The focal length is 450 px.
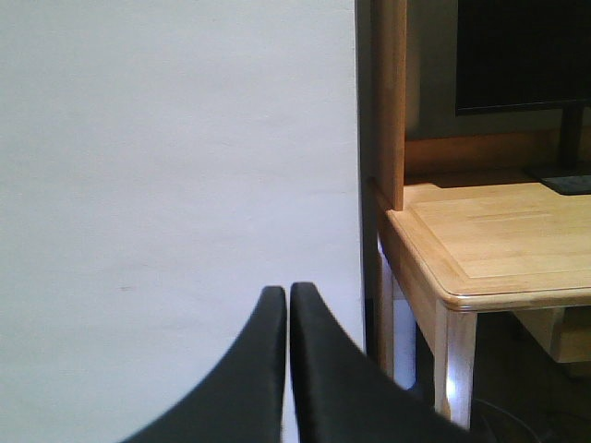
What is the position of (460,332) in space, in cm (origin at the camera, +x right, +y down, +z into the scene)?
(21.1, 15.9, 56.0)

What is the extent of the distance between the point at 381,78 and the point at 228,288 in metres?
0.506

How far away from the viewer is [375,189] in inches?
39.14

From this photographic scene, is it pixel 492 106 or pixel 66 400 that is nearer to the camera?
pixel 492 106

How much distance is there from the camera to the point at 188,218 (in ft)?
2.788

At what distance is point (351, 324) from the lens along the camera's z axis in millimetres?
783

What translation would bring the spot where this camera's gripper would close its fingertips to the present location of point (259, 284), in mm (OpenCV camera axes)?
(-54, 132, 775)

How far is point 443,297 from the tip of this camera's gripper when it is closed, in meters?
0.468

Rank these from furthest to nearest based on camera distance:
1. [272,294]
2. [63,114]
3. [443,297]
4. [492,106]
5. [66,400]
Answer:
1. [66,400]
2. [492,106]
3. [63,114]
4. [443,297]
5. [272,294]

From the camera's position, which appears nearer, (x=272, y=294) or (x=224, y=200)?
(x=272, y=294)

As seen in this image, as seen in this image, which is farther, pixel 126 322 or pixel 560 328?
pixel 126 322

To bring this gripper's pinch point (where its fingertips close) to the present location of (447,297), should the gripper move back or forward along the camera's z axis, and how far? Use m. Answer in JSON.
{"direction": "forward", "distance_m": 0.419}

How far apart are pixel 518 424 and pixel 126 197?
1042 millimetres

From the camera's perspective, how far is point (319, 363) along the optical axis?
0.266 ft

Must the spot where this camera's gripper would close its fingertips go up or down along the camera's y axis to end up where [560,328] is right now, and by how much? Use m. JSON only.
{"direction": "down", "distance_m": 0.129}

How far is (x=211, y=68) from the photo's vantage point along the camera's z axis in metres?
0.766

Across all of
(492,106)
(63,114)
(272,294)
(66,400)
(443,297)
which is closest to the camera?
(272,294)

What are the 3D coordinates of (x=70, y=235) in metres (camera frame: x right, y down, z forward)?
(-0.405, 0.064, 0.865)

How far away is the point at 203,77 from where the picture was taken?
77.1 centimetres

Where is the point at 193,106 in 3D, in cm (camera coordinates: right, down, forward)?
(-15.9, -16.4, 78.6)

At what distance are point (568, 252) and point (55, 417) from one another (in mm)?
1046

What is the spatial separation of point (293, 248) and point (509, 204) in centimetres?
38.2

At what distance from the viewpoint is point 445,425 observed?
0.205 ft

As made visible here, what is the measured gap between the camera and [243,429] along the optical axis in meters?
0.060

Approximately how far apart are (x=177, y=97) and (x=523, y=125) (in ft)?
2.602

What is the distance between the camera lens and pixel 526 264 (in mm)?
588

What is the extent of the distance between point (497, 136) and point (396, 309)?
0.455 meters
